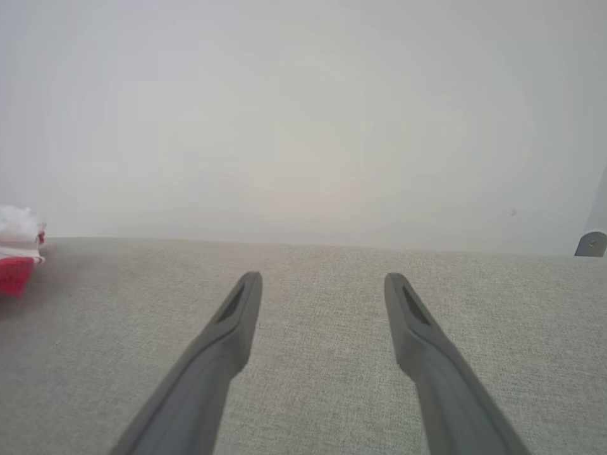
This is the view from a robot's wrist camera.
I'd like the distance from the camera to the small metal bracket at [590, 241].
Answer: 47.4 centimetres.
I'd like the distance from the camera to pixel [145, 310].
Answer: 28.7 centimetres.
I'd like the distance from the camera to pixel [271, 404].
Answer: 18.8 centimetres.
